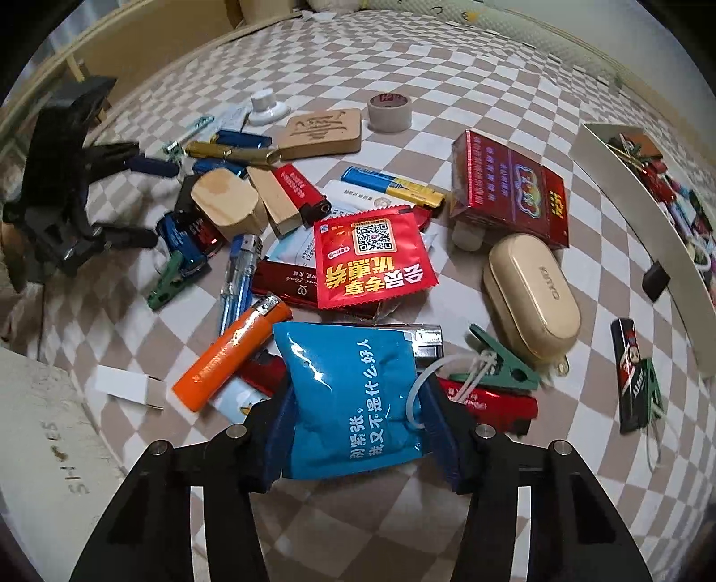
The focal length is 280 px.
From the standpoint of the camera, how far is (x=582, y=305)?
0.148m

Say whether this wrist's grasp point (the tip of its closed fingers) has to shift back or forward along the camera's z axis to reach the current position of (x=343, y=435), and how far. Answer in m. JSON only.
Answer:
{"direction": "back", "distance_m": 0.034}

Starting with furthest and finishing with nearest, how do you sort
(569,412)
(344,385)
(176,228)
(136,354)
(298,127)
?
(298,127)
(176,228)
(136,354)
(569,412)
(344,385)

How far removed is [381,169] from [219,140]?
193 mm

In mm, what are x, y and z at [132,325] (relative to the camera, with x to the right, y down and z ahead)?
(-182, 14, 164)

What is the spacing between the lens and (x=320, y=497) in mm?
118

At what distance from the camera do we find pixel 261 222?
181 mm

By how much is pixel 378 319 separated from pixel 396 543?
0.125 m

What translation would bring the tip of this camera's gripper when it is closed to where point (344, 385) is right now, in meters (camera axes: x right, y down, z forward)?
(-0.007, -0.007, -0.028)

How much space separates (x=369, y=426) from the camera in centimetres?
9.8

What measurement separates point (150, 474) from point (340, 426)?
6.9 cm

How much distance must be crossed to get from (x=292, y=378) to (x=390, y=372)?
3.9 cm

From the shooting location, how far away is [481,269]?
163mm

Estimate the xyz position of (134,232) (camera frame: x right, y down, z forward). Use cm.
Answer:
(-15.4, -5.2, 13.6)

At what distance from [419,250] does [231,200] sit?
0.451ft

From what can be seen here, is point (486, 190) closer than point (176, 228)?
Yes

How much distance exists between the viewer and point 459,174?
0.144m

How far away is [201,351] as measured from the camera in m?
0.154

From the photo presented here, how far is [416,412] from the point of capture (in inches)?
4.12

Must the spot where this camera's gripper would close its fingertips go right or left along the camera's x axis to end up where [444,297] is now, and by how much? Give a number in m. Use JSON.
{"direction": "right", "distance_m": 0.048}

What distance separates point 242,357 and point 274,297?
0.038 meters

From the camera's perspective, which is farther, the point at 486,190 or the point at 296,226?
the point at 296,226

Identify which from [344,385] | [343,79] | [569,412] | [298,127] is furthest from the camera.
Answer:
[343,79]

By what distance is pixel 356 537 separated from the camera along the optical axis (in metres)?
0.107

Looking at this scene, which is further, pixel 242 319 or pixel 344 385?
pixel 242 319

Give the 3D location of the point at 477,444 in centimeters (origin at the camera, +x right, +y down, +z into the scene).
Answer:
(3.4, 4.0, 6.9)

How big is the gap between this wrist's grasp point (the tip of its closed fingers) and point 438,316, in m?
0.059
